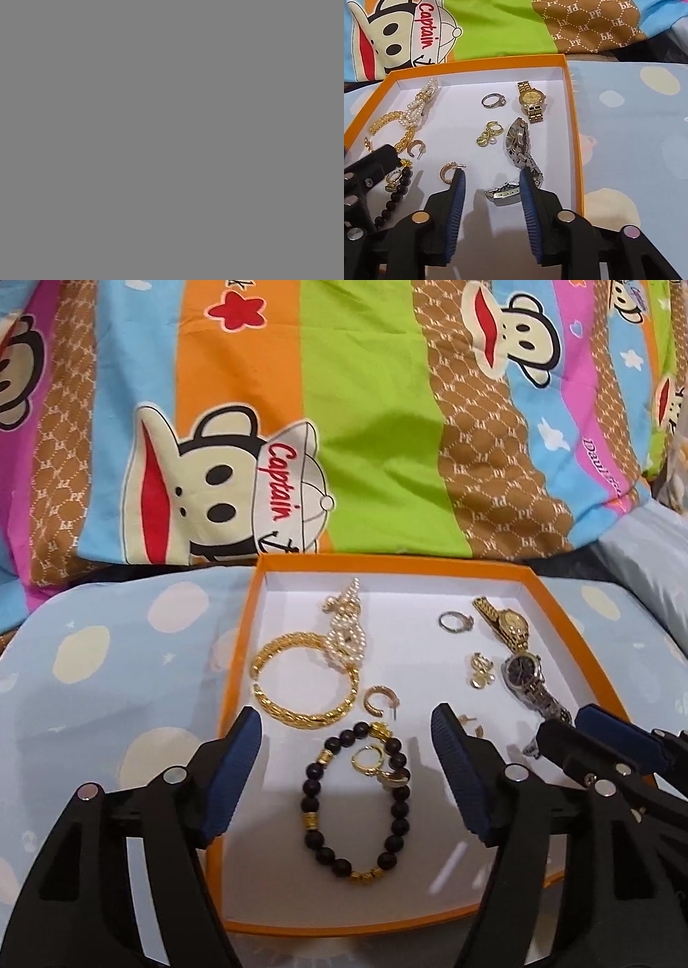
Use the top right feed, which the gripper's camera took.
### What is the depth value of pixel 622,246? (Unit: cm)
7 centimetres

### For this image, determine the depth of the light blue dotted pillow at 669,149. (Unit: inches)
6 inches

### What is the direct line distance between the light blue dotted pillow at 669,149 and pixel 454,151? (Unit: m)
0.18 metres

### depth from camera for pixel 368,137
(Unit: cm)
20 centimetres

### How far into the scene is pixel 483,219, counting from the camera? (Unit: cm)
14 centimetres

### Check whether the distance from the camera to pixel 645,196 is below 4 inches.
no

